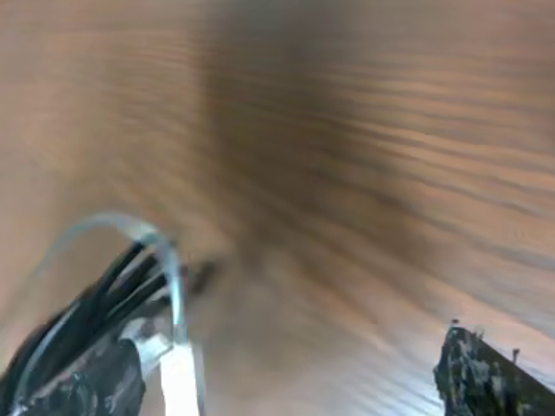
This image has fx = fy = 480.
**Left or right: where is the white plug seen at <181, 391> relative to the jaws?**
Left, as far as I can tell.

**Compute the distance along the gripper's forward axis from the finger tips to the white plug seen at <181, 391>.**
About 0.14 m, forward only.

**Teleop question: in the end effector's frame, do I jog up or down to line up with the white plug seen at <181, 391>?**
Move the gripper down.

